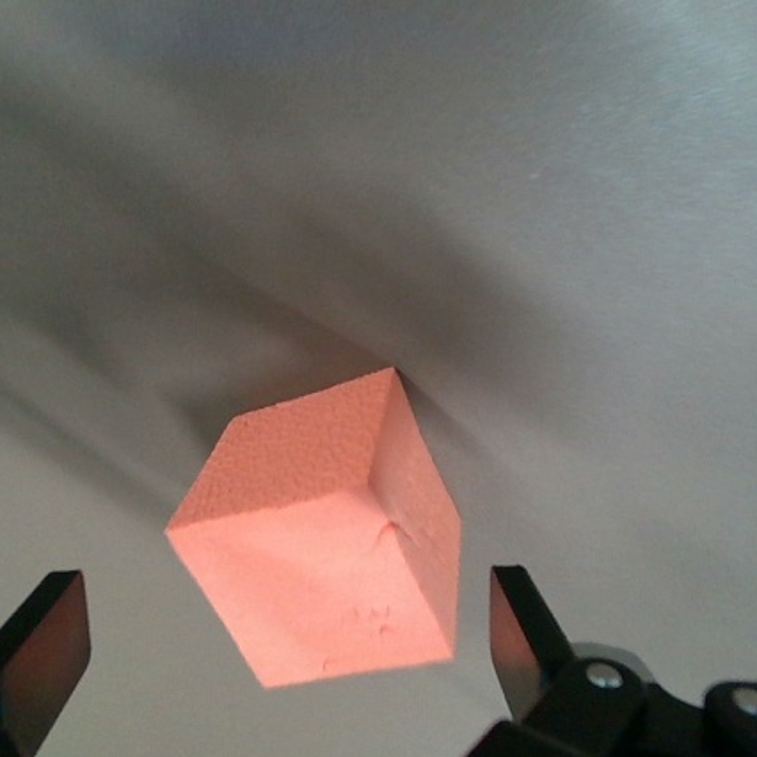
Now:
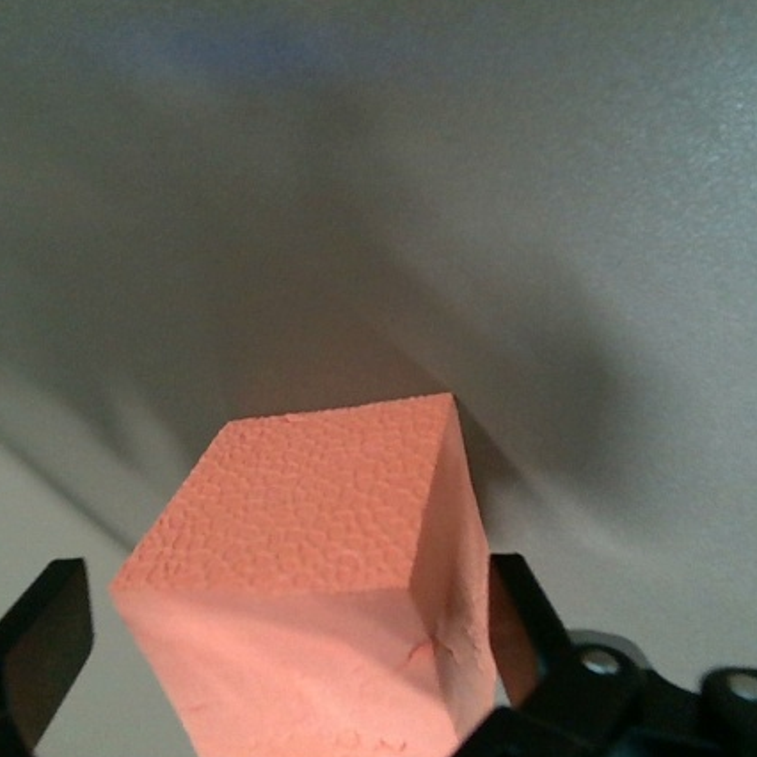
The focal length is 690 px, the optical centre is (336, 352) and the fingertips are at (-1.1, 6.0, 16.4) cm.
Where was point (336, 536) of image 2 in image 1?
[318, 467]
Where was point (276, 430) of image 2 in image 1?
[270, 415]
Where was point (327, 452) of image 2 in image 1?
[308, 420]
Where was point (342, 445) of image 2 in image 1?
[318, 414]
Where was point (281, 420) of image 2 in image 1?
[273, 408]
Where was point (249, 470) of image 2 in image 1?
[253, 443]
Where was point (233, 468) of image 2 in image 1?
[242, 444]
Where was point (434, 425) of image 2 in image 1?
[382, 389]
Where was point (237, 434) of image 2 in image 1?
[241, 423]
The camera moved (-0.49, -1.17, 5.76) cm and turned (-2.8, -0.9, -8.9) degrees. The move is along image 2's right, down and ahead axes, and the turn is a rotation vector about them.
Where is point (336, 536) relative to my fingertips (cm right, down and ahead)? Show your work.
Same point in image 1: (318, 467)
Lens distortion: small
Corrected for the turn = (318, 467) rotated by (2.8, 0.9, 8.9) degrees = (314, 429)
Parallax in y = 429 - 536 = -107 px
Pixels from centre = 429 - 352 = 77 px
Depth = (focal length * move down - pixels from centre * move ahead) / parallax = (690 * (-1.17) - 77 * 5.76) / (-107) = (-807.3 - 443.52) / (-107) = -1250.82 / (-107) = 11.7 cm
Right of the camera = (x - centre x) * depth / focal length = (336 - 336) * 11.7 / 690 = 0.0 cm
Down from the camera = (y - centre y) * depth / focal length = (536 - 352) * 11.7 / 690 = 3.1 cm
Offset = (right, down, depth) - fingertips = (0.0, 3.1, 11.7) - (-1.1, 6.0, 16.4) = (1.1, -2.9, -4.7) cm
Would closing now pinch that exact spot? no
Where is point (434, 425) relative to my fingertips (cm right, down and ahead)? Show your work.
Same point in image 1: (382, 389)
Lens distortion: small
Corrected for the turn = (382, 389) rotated by (2.8, 0.9, 8.9) degrees = (389, 363)
Parallax in y = 363 - 425 = -62 px
Pixels from centre = 363 - 352 = 11 px
Depth = (focal length * move down - pixels from centre * move ahead) / parallax = (690 * (-1.17) - 11 * 5.76) / (-62) = (-807.3 - 63.36) / (-62) = -870.66 / (-62) = 14.0 cm
Right of the camera = (x - centre x) * depth / focal length = (434 - 336) * 14.0 / 690 = 2.0 cm
Down from the camera = (y - centre y) * depth / focal length = (425 - 352) * 14.0 / 690 = 1.5 cm
Offset = (right, down, depth) - fingertips = (2.0, 1.5, 14.0) - (-1.1, 6.0, 16.4) = (3.1, -4.5, -2.4) cm
Would closing now pinch that exact spot? no
